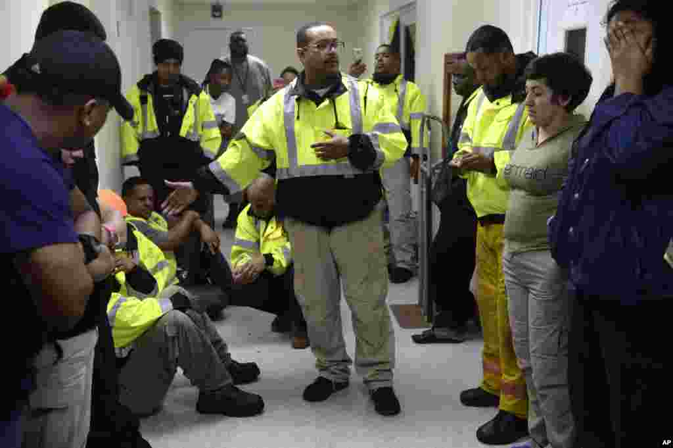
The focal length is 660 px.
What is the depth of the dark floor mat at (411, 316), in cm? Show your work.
Edges: (390, 305), (428, 326)
Actual size ≈ 25.5 cm
Apparent size = √((428 − 390)² + (326 − 305)²) = 43 px
Depth = focal length × actual size ÷ apparent size = 660 × 25.5 ÷ 43 = 391.4 cm
